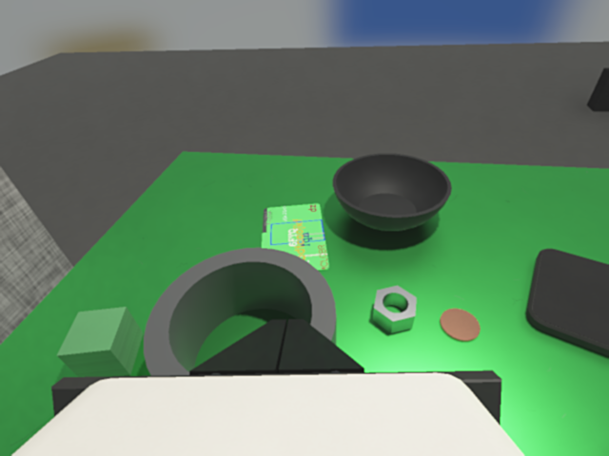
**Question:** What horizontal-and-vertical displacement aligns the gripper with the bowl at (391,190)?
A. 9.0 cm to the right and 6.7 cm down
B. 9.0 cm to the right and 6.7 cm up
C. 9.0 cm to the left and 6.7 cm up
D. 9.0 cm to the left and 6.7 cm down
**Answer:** B

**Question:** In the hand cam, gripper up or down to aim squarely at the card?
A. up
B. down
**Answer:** A

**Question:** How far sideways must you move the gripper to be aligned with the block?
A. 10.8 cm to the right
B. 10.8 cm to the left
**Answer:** B

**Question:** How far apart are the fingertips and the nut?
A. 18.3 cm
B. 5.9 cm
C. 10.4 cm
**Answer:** C

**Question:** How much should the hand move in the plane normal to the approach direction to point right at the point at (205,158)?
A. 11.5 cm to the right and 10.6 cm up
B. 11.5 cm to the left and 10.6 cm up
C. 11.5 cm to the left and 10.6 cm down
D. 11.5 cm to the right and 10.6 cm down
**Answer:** B

